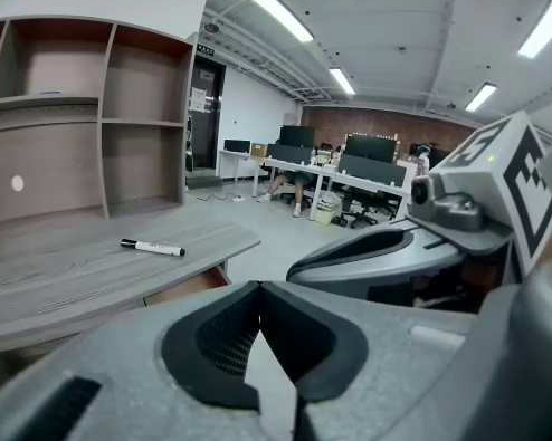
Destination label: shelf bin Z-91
> dist the surface at [266, 109] to the surface at [278, 236]?
Estimated: 3.91 m.
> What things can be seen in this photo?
There is a grey shelf unit, a pen on a wooden surface, gripper parts, a block with a black and white pattern, desks with monitors, people, a door and ceiling lights.
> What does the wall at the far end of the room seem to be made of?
It seems to be made of brick.
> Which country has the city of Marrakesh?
Morocco
> I need the actual distance from the surface at [221, 48] to the surface at [241, 277], not the on-screen one.
They're about 4.05 m apart.
> Quick check: how far is the marker located at [152, 247] from the surface at [194, 123]?
Estimated: 3.64 m.
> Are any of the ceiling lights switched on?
Yes, the ceiling lights are on.
> Depth check: which is nearer the camera, the marker located at [152, 247] or the surface at [194, 123]?
Going with the marker located at [152, 247].
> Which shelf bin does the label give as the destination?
The label gives shelf bin Z-91.
